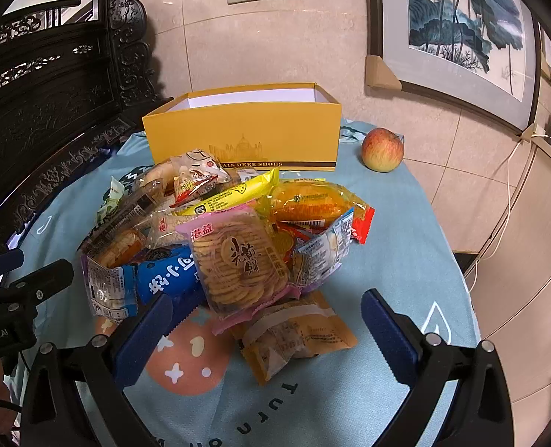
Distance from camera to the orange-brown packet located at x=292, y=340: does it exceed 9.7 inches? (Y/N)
N
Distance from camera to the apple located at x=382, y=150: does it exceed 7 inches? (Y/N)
Y
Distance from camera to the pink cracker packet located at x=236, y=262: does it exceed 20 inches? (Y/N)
N
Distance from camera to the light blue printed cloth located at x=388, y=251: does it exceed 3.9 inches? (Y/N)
Y
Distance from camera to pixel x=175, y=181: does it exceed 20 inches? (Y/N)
N
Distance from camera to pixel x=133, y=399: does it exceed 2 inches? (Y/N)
Y
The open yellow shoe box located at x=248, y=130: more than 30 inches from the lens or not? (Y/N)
N
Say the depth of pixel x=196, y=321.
In camera coordinates, pixel x=196, y=321 has a depth of 7.3 inches.
